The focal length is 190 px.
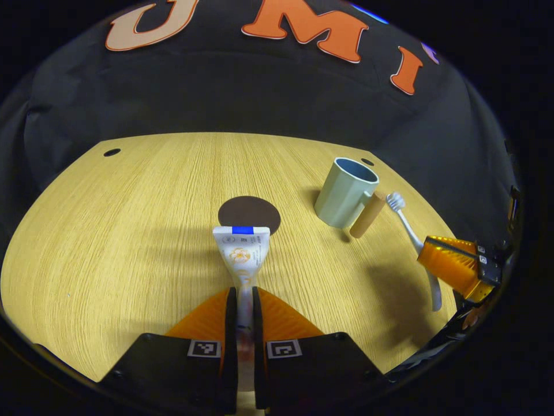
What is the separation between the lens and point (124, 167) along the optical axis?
0.298 metres

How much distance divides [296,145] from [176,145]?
35.8 centimetres

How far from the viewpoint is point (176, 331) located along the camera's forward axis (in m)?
0.068

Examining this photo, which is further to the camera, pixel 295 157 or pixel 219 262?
pixel 295 157

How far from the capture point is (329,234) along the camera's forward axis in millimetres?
271

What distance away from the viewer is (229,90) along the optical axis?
1.432 feet

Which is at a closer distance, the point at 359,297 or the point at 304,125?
the point at 359,297

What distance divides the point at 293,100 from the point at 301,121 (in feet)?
0.306

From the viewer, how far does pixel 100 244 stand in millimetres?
155

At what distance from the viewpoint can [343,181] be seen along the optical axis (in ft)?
0.785

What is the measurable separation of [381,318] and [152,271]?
289 mm

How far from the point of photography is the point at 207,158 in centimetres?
38.4

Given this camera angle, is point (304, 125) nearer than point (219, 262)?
No

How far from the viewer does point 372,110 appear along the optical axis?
570 millimetres

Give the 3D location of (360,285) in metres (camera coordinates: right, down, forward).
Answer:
(0.116, 0.112, 0.209)

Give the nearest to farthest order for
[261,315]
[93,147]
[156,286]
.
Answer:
[261,315] → [156,286] → [93,147]

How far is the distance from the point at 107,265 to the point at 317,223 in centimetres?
30.4

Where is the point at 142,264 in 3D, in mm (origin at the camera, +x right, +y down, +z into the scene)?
(-151, 74, 161)

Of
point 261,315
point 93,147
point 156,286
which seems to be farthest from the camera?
point 93,147

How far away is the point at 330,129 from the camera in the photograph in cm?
62.9

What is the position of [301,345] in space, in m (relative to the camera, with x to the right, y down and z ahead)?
(0.016, 0.073, 0.064)

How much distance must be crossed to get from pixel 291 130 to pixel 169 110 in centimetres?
41.3

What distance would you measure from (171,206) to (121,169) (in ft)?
0.691
